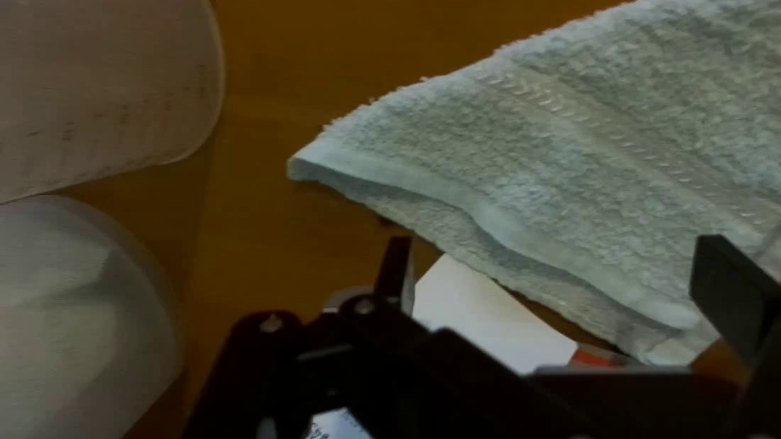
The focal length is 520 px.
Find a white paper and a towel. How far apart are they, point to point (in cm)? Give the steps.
White paper: pixel (465, 305), depth ≈ 25.7 cm
Towel: pixel (696, 115), depth ≈ 21.0 cm
Gap in the image plane ≈ 12.7 cm
Depth gap = 25.7 - 21.0 = 4.7 cm
Distance = sqrt(gap in the image plane^2 + depth gap^2) = sqrt(12.7^2 + 4.7^2) = 13.5 cm
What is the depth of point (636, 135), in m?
0.221
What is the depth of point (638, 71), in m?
0.211
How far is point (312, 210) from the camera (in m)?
0.285
